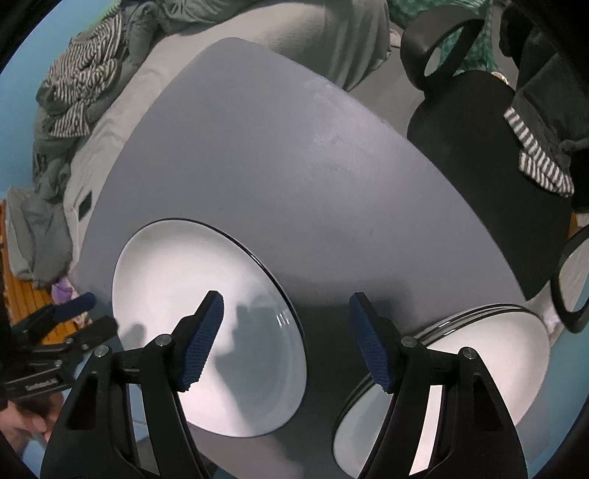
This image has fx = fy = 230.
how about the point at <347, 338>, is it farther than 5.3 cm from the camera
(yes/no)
Yes
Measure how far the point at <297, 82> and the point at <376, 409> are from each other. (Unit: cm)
~22.5 cm
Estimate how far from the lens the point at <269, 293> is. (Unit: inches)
~5.1 in
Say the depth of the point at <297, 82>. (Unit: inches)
~5.2 in
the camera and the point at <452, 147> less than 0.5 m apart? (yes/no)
Yes
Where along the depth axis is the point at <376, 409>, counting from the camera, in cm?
~10.6 cm
